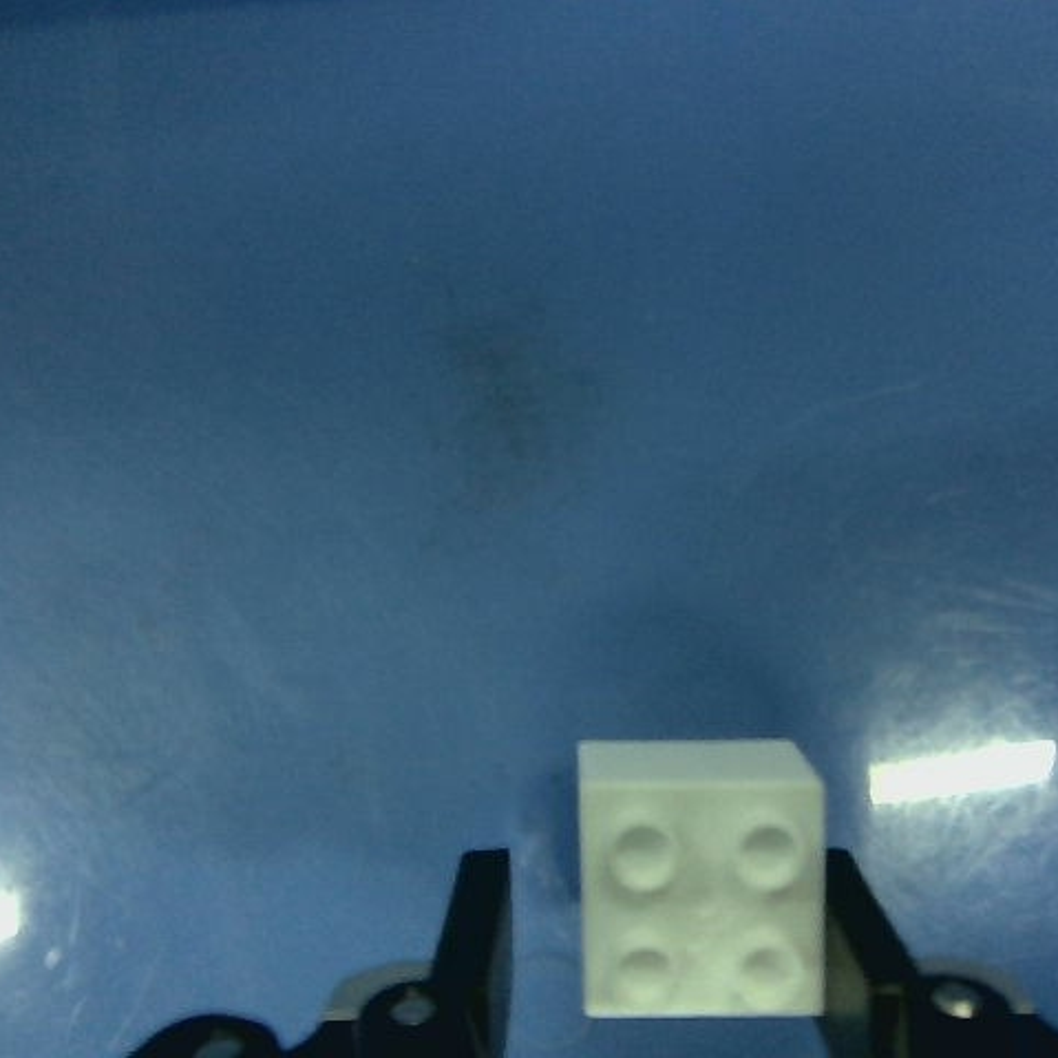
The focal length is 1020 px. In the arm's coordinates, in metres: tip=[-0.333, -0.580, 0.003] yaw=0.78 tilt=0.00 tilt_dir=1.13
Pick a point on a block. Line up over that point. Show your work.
Block: pixel (701, 831)
Spot straight below the gripper: (665, 898)
Gap right in the image ≈ 0.003 m
Gap up in the image ≈ 0.020 m
Image right, in the arm's axes = (cos(yaw), sin(yaw)) = (cos(0.78), sin(0.78)) = (0.711, 0.703)
Image up, in the arm's axes = (-sin(yaw), cos(yaw)) = (-0.703, 0.711)
Move = gap right × image right + gap up × image up = 0.003 × (0.711, 0.703) + 0.020 × (-0.703, 0.711) = (-0.012, 0.016) m
Goal = tip + move = (-0.333, -0.580) + (-0.012, 0.016) = (-0.345, -0.564) m
Length of the move = √((-0.012)² + 0.016²) = 0.02000 m
Already lined up (within 0.02 m)? 0.02000 ≥ 0.02, so no
